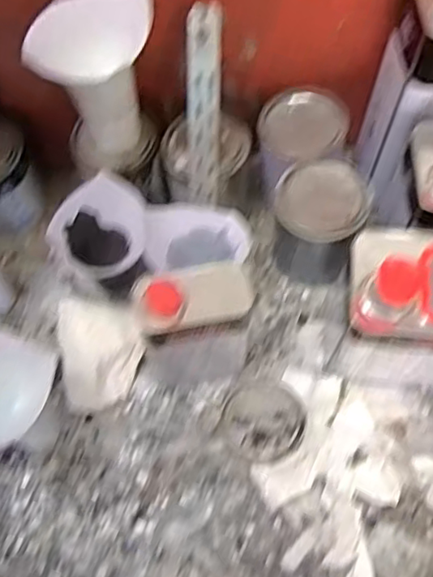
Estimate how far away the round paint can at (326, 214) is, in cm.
76.3
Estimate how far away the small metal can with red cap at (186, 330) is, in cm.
67.9
